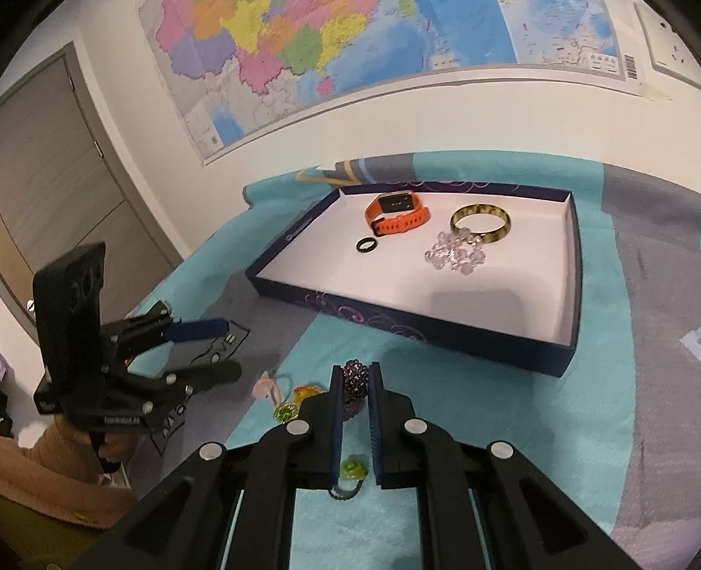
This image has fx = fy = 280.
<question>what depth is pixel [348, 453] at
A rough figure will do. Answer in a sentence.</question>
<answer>From where the picture was taken, pixel [348, 453] is about 14 centimetres away.</answer>
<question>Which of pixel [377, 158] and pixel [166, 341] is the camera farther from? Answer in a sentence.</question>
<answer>Of pixel [377, 158] and pixel [166, 341], the camera is farther from pixel [377, 158].</answer>
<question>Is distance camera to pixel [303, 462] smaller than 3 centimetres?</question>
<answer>No.</answer>
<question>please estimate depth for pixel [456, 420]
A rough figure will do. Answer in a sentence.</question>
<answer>Pixel [456, 420] sits 14 centimetres from the camera.</answer>
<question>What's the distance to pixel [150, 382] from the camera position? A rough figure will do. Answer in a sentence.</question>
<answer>Pixel [150, 382] appears at a camera distance of 13 centimetres.</answer>
